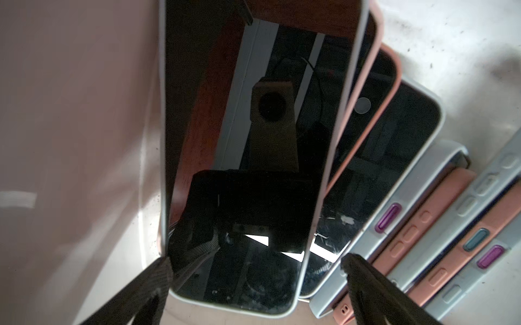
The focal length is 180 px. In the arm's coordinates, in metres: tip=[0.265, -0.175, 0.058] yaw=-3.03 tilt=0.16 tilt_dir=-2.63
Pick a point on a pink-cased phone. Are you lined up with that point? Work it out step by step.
Pink-cased phone: pixel (456, 181)
Spot straight below the gripper: (258, 264)
Offset right in the image ≈ 0.122 m
Offset up in the image ≈ 0.031 m
Image right, in the arm's axes = (cos(yaw), sin(yaw)) = (cos(-3.03), sin(-3.03)) = (-0.994, -0.111)
Image up, in the arm's axes = (-sin(yaw), cos(yaw)) = (0.111, -0.994)
Move = offset right × image right + offset up × image up = 0.122 × (-0.994, -0.111) + 0.031 × (0.111, -0.994) = (-0.118, -0.044) m
Goal = tip + move = (0.265, -0.175) + (-0.118, -0.044) = (0.147, -0.219) m
Distance to move = √((-0.118)² + (-0.044)²) = 0.126 m
Lined up (within 0.02 m)? 0.126 ≥ 0.02, so no
